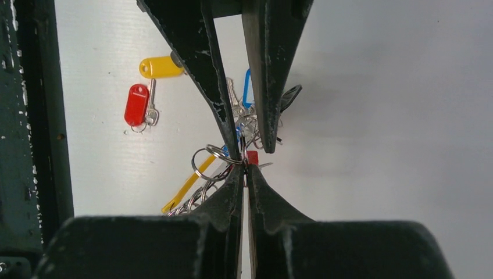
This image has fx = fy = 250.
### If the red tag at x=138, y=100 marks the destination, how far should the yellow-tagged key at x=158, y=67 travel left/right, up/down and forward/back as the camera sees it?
Left 0.025 meters; down 0.035 meters; forward 0.007 meters.

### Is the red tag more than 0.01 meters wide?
Yep.

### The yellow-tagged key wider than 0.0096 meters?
Yep.

